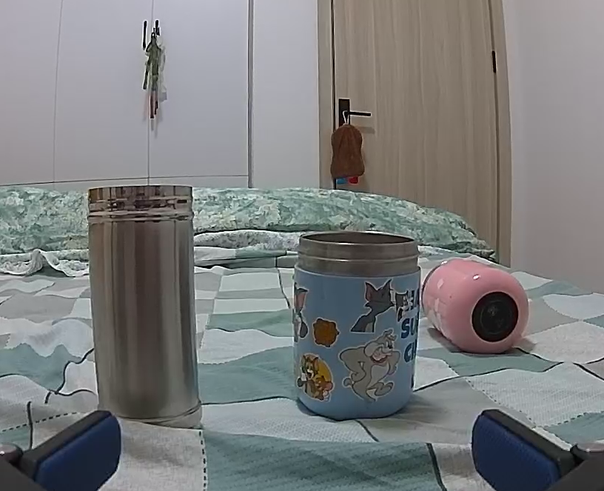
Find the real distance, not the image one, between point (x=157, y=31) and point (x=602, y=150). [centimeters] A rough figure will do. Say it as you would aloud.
One hundred ninety centimetres.
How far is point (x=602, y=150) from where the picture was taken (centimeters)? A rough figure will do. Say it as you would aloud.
One hundred eighty-eight centimetres.
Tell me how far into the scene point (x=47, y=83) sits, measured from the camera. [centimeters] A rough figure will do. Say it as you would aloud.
Two hundred nineteen centimetres.
